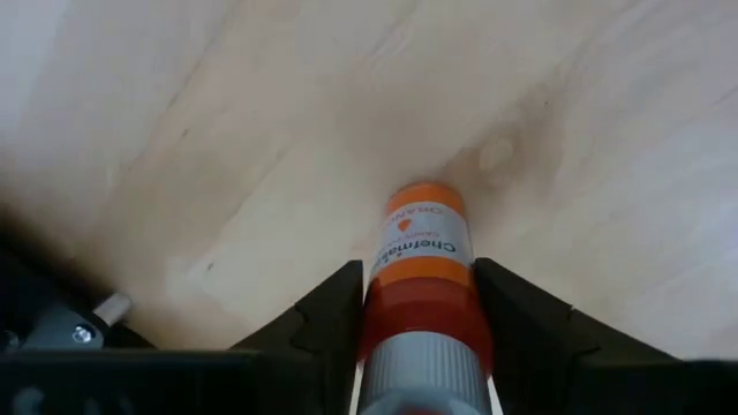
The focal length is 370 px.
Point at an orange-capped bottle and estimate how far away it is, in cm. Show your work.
Pixel: (421, 271)
Edges: (366, 297), (477, 297)
Size in pixels = 477 - 366 = 111 px
Real size ≈ 2.7 cm
Depth = focal length × real size / size in pixels = 370 × 2.7 / 111 = 9.0 cm
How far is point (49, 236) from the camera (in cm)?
19.2
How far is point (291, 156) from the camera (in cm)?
15.4
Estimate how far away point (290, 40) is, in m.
0.135
